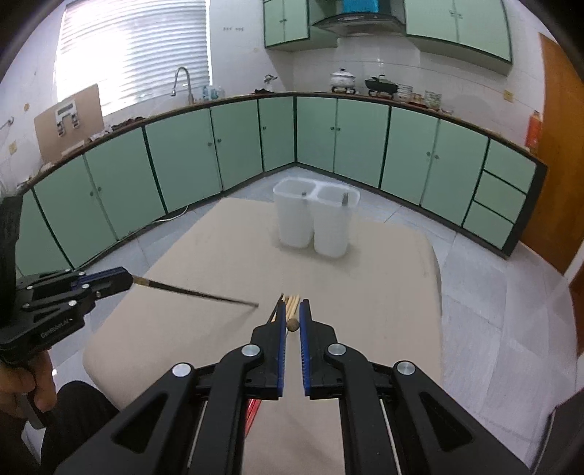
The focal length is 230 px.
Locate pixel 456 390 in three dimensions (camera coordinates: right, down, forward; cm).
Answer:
(64.9, 56.3, 56.8)

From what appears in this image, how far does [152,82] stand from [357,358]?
223.8cm

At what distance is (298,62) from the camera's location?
2.029 metres

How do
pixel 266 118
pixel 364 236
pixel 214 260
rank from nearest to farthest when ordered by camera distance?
pixel 214 260 → pixel 364 236 → pixel 266 118

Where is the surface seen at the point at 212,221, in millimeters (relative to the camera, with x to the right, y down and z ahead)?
(-205, -68, 548)

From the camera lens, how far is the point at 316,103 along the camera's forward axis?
166.6 cm

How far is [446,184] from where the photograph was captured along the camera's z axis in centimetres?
124.6

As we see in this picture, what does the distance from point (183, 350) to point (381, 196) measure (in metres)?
1.796

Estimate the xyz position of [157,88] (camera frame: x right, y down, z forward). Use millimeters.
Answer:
(-1166, -1383, 1305)

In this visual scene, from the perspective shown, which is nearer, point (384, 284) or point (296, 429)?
point (296, 429)

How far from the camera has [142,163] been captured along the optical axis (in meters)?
1.163

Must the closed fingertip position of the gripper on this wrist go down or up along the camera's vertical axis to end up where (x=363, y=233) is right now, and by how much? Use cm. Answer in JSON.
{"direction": "up", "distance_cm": 7.1}

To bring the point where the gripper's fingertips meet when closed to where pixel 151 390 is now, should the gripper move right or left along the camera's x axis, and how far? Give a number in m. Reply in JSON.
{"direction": "left", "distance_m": 0.044}

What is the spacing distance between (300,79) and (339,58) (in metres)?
0.616

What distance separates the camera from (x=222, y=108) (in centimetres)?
136.6

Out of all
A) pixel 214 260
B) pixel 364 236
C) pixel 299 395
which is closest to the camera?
pixel 299 395

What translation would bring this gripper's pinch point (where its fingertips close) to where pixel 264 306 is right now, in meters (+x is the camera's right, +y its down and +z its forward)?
(-0.046, 0.058, 0.224)

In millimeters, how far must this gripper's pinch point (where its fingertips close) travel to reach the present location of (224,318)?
244

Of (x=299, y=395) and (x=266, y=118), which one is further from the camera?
(x=266, y=118)

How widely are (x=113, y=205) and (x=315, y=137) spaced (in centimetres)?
176.1

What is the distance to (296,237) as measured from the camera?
0.445m

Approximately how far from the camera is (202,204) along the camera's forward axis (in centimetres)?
167.7

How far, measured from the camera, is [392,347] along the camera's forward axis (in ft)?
0.938

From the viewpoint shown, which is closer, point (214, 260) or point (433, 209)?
point (214, 260)

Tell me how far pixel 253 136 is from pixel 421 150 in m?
1.327

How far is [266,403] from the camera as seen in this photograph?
233 millimetres

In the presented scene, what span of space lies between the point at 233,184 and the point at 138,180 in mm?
788
